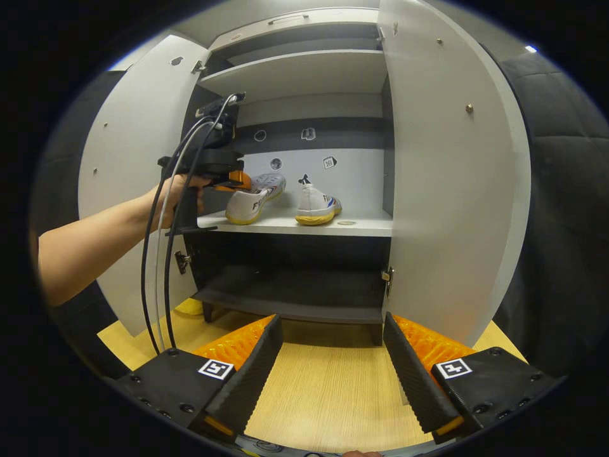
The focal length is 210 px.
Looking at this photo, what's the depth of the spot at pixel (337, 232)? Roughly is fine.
Approximately 34 centimetres
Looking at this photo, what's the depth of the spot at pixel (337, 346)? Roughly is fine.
Approximately 37 centimetres
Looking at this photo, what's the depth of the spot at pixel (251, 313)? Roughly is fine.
Approximately 49 centimetres
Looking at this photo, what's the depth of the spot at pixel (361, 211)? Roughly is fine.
Approximately 54 centimetres
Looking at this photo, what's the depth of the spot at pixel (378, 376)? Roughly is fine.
Approximately 26 centimetres
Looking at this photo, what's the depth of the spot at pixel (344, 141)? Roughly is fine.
Approximately 54 centimetres
